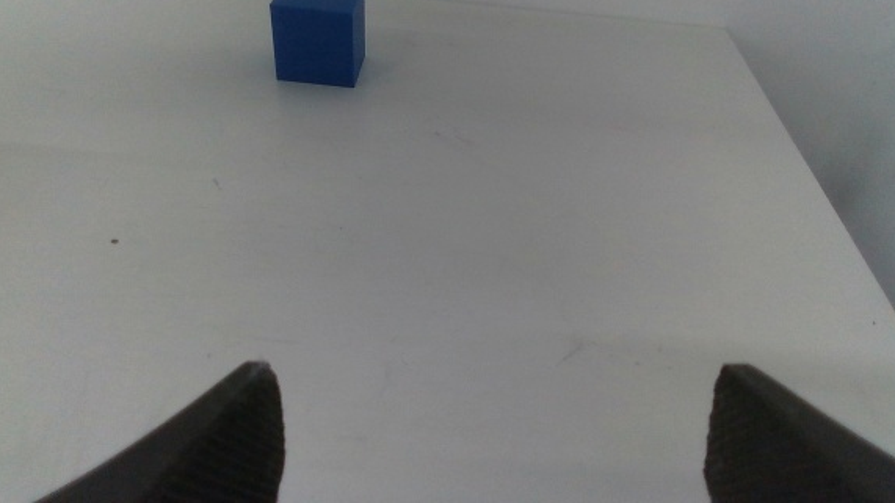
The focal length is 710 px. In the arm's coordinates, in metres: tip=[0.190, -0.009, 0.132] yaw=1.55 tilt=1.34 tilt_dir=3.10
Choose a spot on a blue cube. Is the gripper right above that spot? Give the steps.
Blue cube: at (315, 32)
Spot straight below the gripper: below the picture
Gap right in the picture ≈ -0.093 m
Gap up in the picture ≈ 0.359 m
Picture right, in the arm's axes = (cos(yaw), sin(yaw)) = (cos(1.55), sin(1.55)) = (0.021, 1.000)
Picture up, in the arm's axes = (-sin(yaw), cos(yaw)) = (-1.000, 0.021)
Move = gap right × picture right + gap up × picture up = -0.093 × (0.021, 1.000) + 0.359 × (-1.000, 0.021) = (-0.361, -0.085) m
Target = tip + move = (0.190, -0.009) + (-0.361, -0.085) = (-0.171, -0.094) m
Distance to move = √((-0.361)² + (-0.085)²) = 0.371 m
Lined up (within 0.02 m)? 0.371 ≥ 0.02, so no
